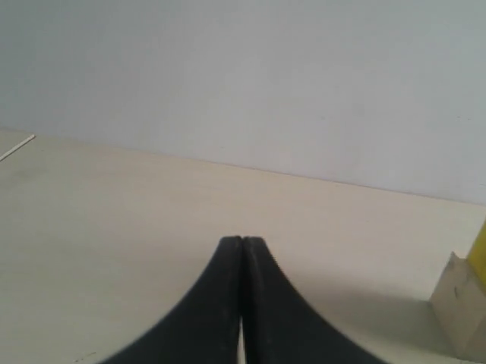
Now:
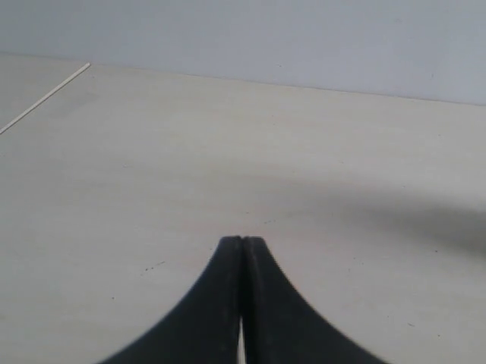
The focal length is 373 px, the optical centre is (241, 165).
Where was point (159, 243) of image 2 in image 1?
[89, 332]
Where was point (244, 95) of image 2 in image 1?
[189, 174]
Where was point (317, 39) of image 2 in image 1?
[258, 128]
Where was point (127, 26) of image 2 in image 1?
[80, 102]
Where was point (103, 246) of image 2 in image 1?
[31, 335]
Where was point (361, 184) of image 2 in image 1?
[289, 269]
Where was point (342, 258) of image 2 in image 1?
hidden
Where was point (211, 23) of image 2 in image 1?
[162, 107]
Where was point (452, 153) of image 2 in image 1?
[371, 239]
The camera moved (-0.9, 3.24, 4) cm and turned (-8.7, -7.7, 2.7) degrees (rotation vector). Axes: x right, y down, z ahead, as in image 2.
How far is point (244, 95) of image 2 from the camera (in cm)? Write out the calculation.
Same point in image 1: (189, 174)
Lens distortion: small
With the camera's turn undone = (189, 174) rotated by (8.7, 7.7, -2.7) degrees = (238, 118)
Shift in y = 118 − 95 = 23 px
Pixels from centre = 118 − 165 = -47 px
Depth = (focal length × move down − pixels from centre × move ahead) ÷ shift = (373 × 3.24 − (-47) × 4) ÷ 23 = (1208.52 − (-188)) ÷ 23 = 1396.52 ÷ 23 = 60.7 cm
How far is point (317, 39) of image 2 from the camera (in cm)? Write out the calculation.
Same point in image 1: (258, 128)
Lens distortion: small
With the camera's turn undone = (258, 128) rotated by (8.7, 7.7, -2.7) degrees = (307, 66)
Shift in y = 66 − 39 = 27 px
Pixels from centre = 66 − 165 = -99 px
Depth = (focal length × move down − pixels from centre × move ahead) ÷ shift = (373 × 3.24 − (-99) × 4) ÷ 27 = (1208.52 − (-396)) ÷ 27 = 1604.52 ÷ 27 = 59.4 cm
